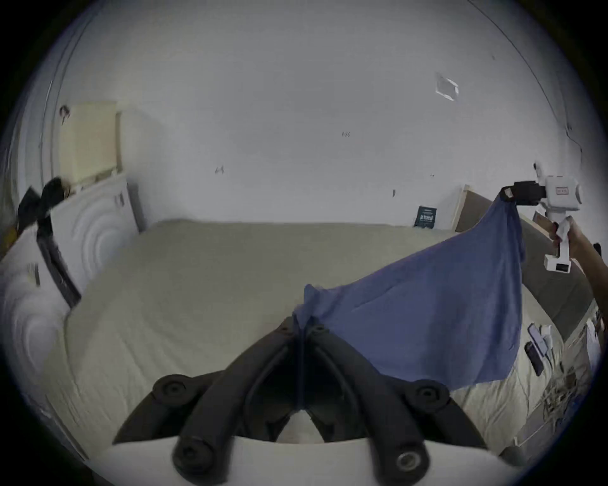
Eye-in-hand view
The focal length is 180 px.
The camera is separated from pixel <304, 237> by 30.7 inches.
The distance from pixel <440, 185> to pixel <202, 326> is 54.8 inches.
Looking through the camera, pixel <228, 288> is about 18.7 inches away.
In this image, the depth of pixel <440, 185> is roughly 36.1 inches.
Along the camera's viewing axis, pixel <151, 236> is 27.2 inches out.
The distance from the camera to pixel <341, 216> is 39.0 inches.
